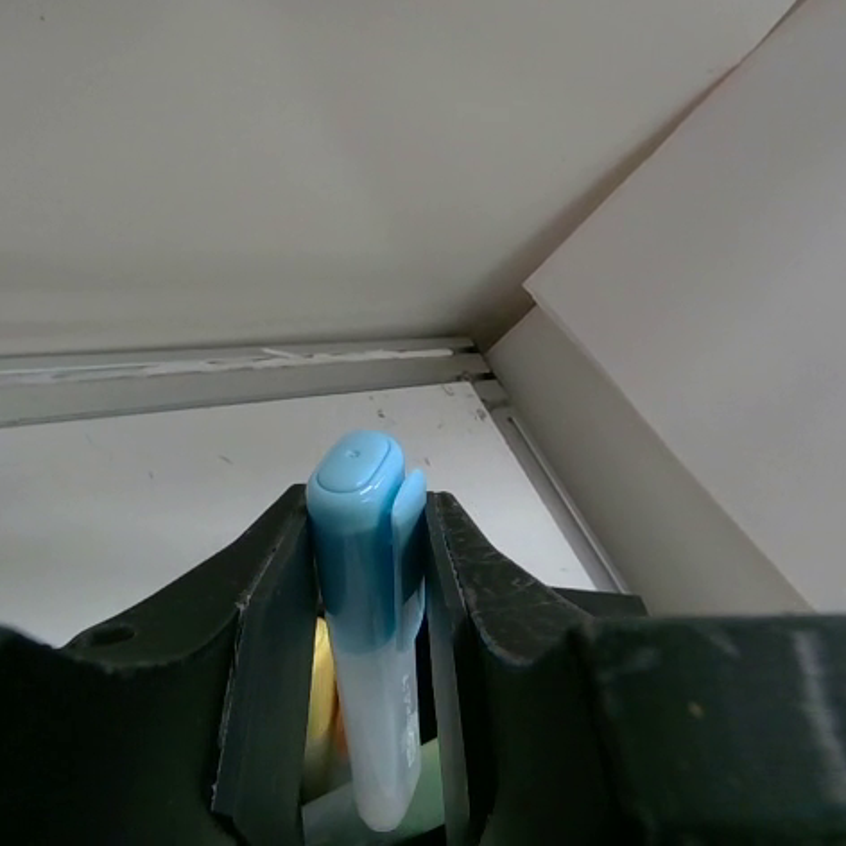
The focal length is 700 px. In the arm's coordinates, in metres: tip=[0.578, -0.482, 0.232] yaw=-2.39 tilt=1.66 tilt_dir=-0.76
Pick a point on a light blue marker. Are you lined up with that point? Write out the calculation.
Light blue marker: pixel (361, 604)
Going straight down, the gripper lands at: (100, 781)
Gap right in the picture ~ -0.001 m
Gap up in the picture ~ -0.024 m (measured parallel to the ground, though from here the point appears above the landing spot)
Picture right, in the arm's axes = (cos(yaw), sin(yaw)) = (cos(-2.39), sin(-2.39)) = (-0.731, -0.683)
Picture up, in the arm's axes = (-sin(yaw), cos(yaw)) = (0.683, -0.731)
Move = gap right * picture right + gap up * picture up = -0.001 * (-0.731, -0.683) + (-0.024) * (0.683, -0.731) = (-0.016, 0.018) m
New position = tip + move = (0.578, -0.482) + (-0.016, 0.018) = (0.562, -0.464) m
Distance to move = sqrt((-0.016)**2 + 0.018**2) = 0.024 m
Lined up (within 0.02 m)? 0.024 >= 0.02, so no
